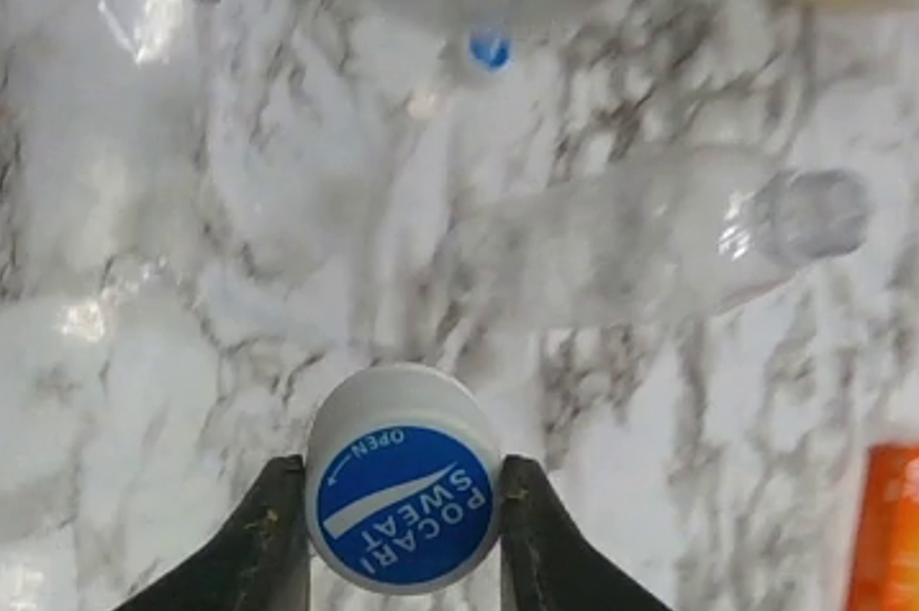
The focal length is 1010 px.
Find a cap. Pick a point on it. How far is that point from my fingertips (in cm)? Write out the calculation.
Where the fingertips would meet: at (412, 485), depth ≈ 14.9 cm
Cap: at (404, 450), depth ≈ 13.6 cm
Ahead = object depth - fingertip depth = 13.6 - 14.9 = -1.3 cm
Right of the fingertips ≈ -0.1 cm
Down from the fingertips ≈ -0.6 cm
Total distance = √(ahead² + right² + down²) = √((-1.3)² + (-0.1)² + (-0.6)²) = 1.4 cm
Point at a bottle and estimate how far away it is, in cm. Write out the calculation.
Position in the image: (671, 237)
Opposite edges: (643, 160), (671, 320)
Size in pixels = √((671 - 643)² + (320 - 160)²) = 162 px
Physical size ≈ 6.0 cm
Depth = focal length × physical size / size in pixels = 1010 × 6.0 / 162 = 37.4 cm
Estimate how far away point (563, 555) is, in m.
0.103
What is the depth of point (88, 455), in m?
0.400
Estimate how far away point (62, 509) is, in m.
0.395
